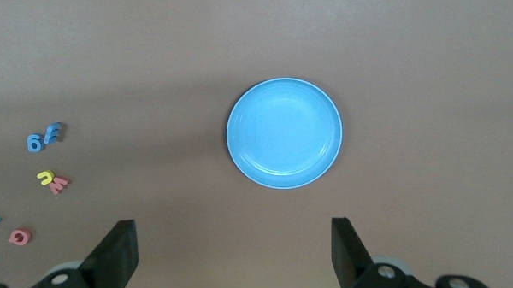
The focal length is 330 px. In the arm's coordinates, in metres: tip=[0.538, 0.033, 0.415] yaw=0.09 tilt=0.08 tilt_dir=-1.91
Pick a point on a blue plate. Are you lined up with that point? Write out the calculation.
Blue plate: pixel (284, 131)
Where the gripper would land: (255, 93)
Offset right in the picture ≈ 0.049 m
Offset up in the picture ≈ -0.069 m
Picture right, in the arm's axes = (cos(yaw), sin(yaw)) = (cos(0.09), sin(0.09)) = (0.996, 0.090)
Picture up, in the arm's axes = (-sin(yaw), cos(yaw)) = (-0.090, 0.996)
Move = offset right × picture right + offset up × picture up = 0.049 × (0.996, 0.090) + (-0.069) × (-0.090, 0.996) = (0.055, -0.064) m
New position = tip + move = (0.538, 0.033) + (0.055, -0.064) = (0.593, -0.031) m
Length of the move = √(0.055² + (-0.064)²) = 0.084 m
Lined up (within 0.02 m)? 0.084 ≥ 0.02, so no
